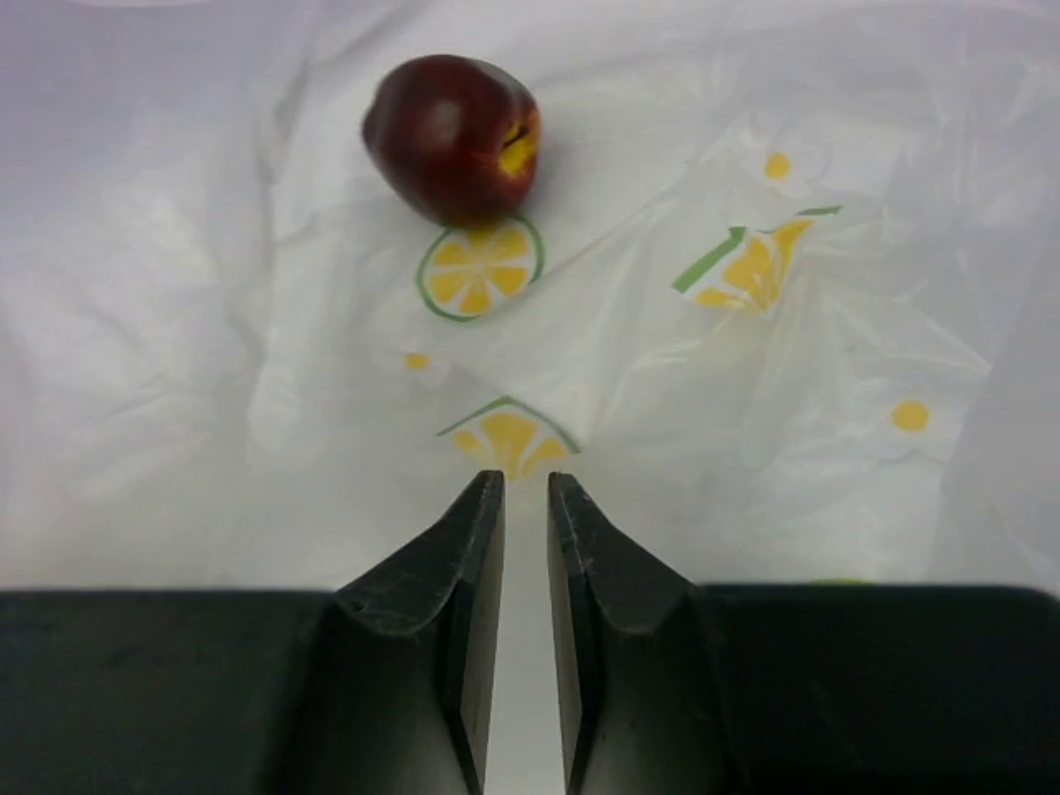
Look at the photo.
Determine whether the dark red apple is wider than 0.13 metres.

No

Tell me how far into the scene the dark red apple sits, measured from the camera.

I'd say 0.271 metres.

